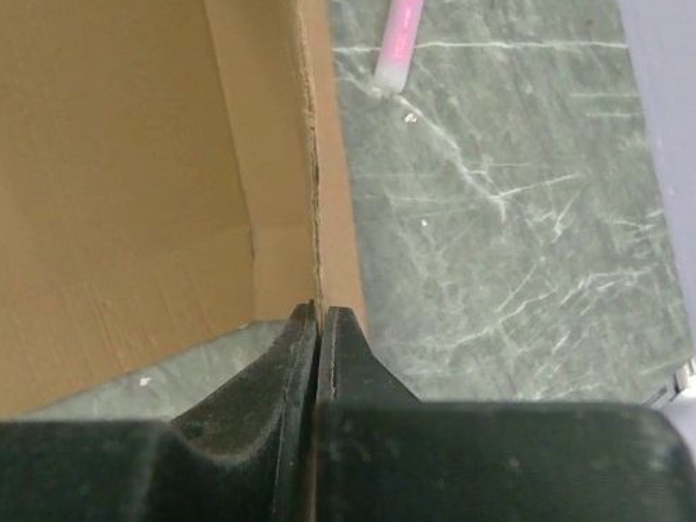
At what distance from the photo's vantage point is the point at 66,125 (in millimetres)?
320

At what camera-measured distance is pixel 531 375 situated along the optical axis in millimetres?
516

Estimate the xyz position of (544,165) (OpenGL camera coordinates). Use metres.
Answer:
(0.164, 0.080, -0.506)

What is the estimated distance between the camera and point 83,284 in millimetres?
338

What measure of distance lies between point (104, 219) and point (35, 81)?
79mm

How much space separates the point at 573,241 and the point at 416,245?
16.7cm

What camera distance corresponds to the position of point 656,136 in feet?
1.864

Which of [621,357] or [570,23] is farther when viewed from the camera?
[621,357]

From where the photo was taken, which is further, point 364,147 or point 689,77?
point 689,77

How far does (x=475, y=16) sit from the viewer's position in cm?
45.9

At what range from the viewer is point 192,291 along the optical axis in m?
0.368

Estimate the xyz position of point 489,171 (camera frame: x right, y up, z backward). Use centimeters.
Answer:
(11.1, 7.1, -47.6)

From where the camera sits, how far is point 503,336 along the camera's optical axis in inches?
19.56

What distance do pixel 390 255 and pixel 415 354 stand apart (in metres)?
0.078

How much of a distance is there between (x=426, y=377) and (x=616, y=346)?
21.9cm

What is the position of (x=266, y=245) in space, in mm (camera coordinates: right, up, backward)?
(-51, 10, -385)

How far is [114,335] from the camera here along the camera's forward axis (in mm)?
349

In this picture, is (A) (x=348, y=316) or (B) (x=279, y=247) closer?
(A) (x=348, y=316)

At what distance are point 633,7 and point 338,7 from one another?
29.6 cm

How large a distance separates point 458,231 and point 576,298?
148 millimetres

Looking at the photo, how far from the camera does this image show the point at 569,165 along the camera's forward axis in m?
0.519

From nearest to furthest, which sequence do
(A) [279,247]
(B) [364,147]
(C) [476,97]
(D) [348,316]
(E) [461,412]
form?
(E) [461,412]
(D) [348,316]
(A) [279,247]
(B) [364,147]
(C) [476,97]

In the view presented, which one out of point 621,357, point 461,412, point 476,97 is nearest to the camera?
point 461,412
